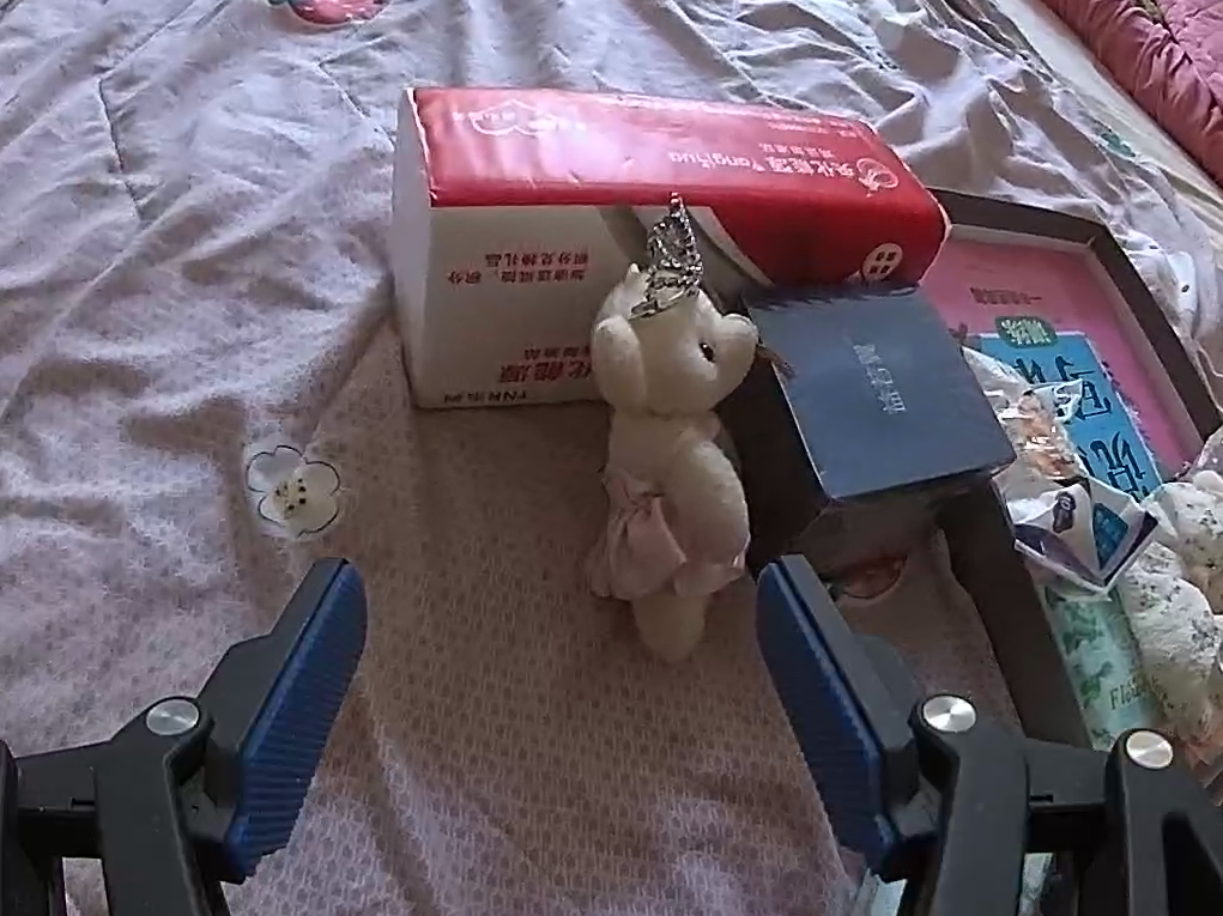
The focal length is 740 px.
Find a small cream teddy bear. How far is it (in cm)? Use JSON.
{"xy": [668, 463], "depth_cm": 18.0}
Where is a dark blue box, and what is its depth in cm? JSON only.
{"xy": [872, 404], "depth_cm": 19.8}
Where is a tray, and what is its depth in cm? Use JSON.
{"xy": [1136, 308], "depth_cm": 34.1}
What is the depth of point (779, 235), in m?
0.21
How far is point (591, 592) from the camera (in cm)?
20.8
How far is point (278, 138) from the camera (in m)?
0.29
